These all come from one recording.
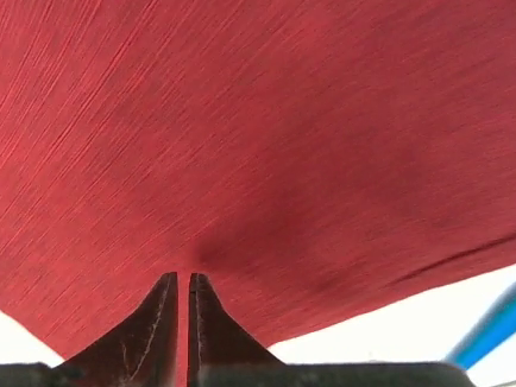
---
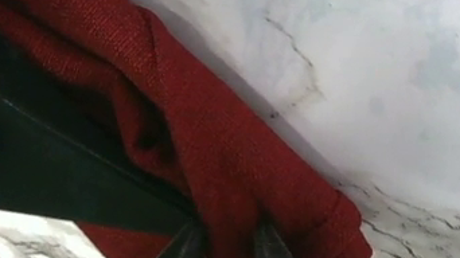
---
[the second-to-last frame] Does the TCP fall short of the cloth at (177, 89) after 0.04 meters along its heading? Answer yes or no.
No
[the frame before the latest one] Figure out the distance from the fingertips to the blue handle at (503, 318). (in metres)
Approx. 0.098 meters
